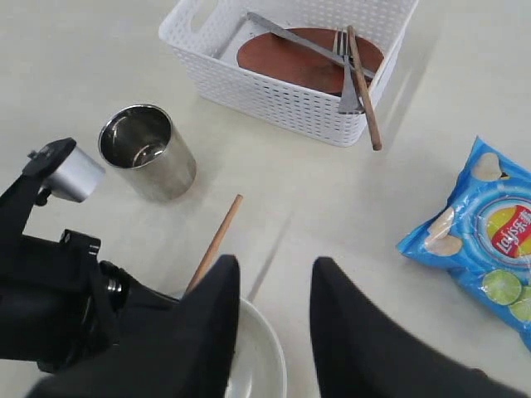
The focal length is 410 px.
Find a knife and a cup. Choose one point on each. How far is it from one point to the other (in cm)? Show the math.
Knife: pixel (271, 26), depth ≈ 46.8 cm
Cup: pixel (141, 143), depth ≈ 39.7 cm
Difference across the image ≈ 18.8 cm
Depth difference = 46.8 − 39.7 = 7.1 cm
Total distance = √(difference across the image² + depth difference²) = √(18.8² + 7.1²) = 20.1 cm
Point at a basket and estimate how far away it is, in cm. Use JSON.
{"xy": [304, 111], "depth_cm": 37.7}
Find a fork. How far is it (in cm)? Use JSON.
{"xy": [349, 104], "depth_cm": 30.8}
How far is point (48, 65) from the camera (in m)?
0.531
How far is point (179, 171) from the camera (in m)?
0.380
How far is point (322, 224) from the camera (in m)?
0.381
